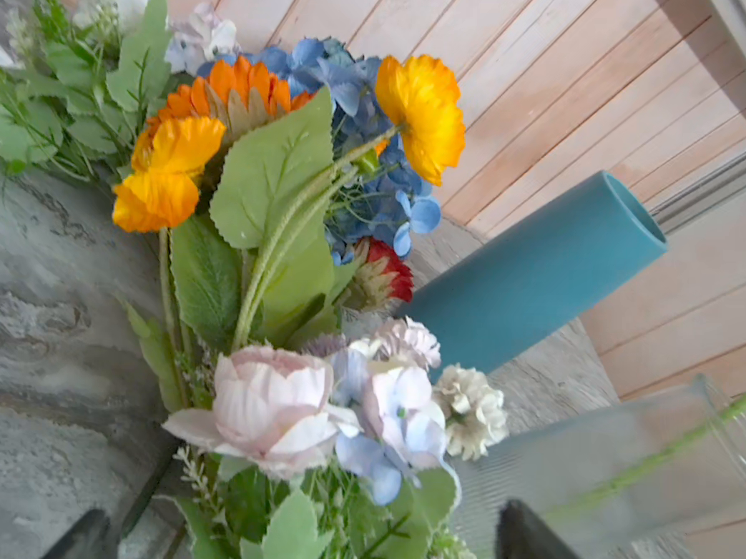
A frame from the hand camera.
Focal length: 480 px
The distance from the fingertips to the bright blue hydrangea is 27.1 centimeters.
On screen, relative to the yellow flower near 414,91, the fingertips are lower.
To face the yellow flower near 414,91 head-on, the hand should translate 6.4 centimeters to the right and 4.5 centimeters up.
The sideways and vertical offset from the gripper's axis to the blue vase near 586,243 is 21.1 centimeters to the right and 6.3 centimeters down.
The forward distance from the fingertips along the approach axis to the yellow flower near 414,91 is 20.9 centimeters.
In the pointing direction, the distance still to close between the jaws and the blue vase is 25.4 centimeters.
